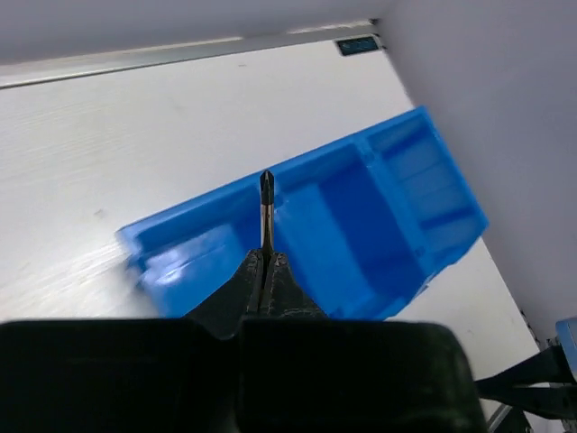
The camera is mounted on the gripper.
distance camera the blue bin at (388, 225)
I need it in inches. -> 18.0
If I'm looking through this camera, how far away is the surface at (431, 76)? I need it in inches. -> 27.4
The surface at (21, 156) — depth? I need it in inches. -> 14.9
how far is it the surface at (13, 135) to the blue bin at (388, 225)
I need it in inches. -> 17.5
How long would a straight line from the surface at (21, 156) to the surface at (431, 76) be? I need it in inches. -> 27.3
How far would I have to move to get from the surface at (393, 195) to the surface at (295, 86) in a straight line? I need it in inches. -> 10.0
What's the 3D distance the surface at (427, 301) to the surface at (104, 234)? I need it in inches. -> 19.1
Find the distance between the surface at (13, 135) and the camera. I need it in inches. -> 14.9
